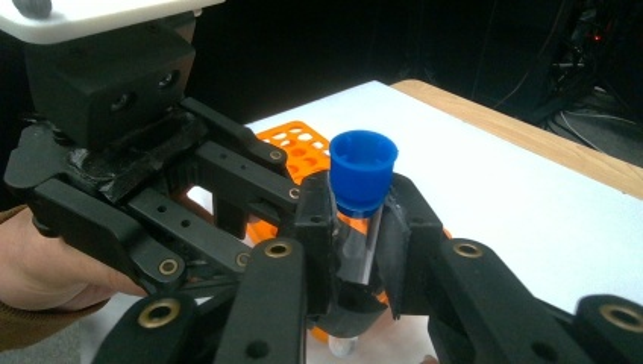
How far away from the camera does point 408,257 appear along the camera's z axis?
75mm

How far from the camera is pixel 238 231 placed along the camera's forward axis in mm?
163

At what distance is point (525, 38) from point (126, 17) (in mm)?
1502

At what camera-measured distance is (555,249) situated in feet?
0.95

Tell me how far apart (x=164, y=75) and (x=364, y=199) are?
84 millimetres

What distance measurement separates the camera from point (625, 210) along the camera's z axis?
321 mm

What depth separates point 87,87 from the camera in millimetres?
91

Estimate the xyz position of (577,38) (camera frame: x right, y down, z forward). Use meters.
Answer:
(1.227, -0.687, 1.558)

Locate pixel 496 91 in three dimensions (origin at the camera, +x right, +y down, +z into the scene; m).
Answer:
(0.756, -0.389, 1.399)

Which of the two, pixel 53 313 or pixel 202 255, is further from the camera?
pixel 53 313

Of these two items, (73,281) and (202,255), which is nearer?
(202,255)

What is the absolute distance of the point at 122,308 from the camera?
0.28m

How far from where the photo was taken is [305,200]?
0.08m

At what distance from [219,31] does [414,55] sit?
89.1 centimetres

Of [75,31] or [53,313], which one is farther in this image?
[53,313]

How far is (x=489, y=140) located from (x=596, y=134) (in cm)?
150.7

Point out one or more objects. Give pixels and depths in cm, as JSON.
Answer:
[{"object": "blue cap", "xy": [363, 167], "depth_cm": 6.9}]

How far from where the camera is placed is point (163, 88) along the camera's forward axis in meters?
0.12
